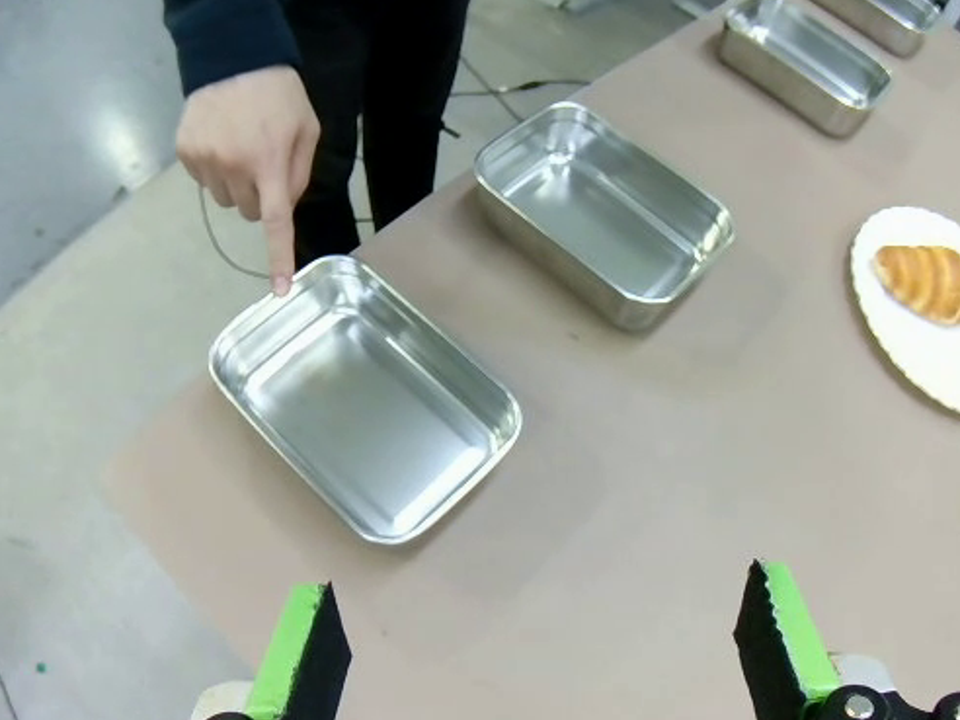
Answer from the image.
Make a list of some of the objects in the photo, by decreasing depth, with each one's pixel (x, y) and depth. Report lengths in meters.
1. rectangular metal tray: [625, 233], 0.562 m
2. rectangular metal tray: [381, 414], 0.481 m

